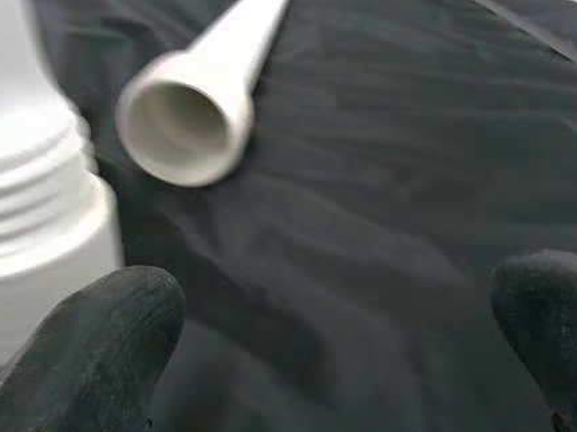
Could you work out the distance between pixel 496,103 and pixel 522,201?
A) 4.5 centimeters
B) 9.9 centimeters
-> B
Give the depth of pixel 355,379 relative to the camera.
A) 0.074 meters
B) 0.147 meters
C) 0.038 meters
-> B
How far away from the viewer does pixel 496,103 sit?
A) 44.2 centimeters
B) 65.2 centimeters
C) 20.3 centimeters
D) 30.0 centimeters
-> D
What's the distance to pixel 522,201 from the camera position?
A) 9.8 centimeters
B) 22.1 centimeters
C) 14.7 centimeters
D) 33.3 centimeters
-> B
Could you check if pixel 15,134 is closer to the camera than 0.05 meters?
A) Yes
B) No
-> B
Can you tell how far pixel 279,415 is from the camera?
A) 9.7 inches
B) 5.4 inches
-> B
